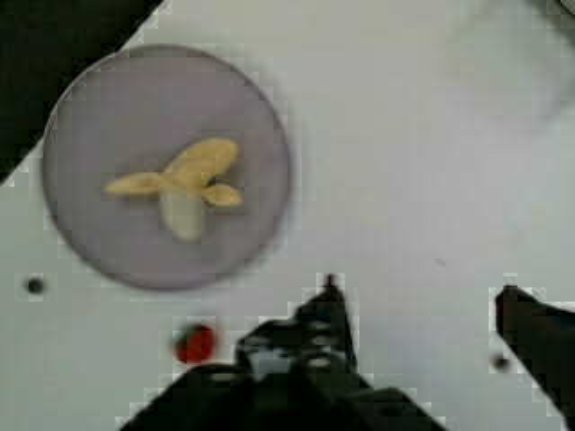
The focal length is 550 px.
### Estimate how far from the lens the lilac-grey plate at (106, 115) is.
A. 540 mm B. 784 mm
A

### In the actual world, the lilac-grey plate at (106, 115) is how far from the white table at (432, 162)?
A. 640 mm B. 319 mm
B

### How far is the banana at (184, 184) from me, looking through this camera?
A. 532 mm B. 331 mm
A

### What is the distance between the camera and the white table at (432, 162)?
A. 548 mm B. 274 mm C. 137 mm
A

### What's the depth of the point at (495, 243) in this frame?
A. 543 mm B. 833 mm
A

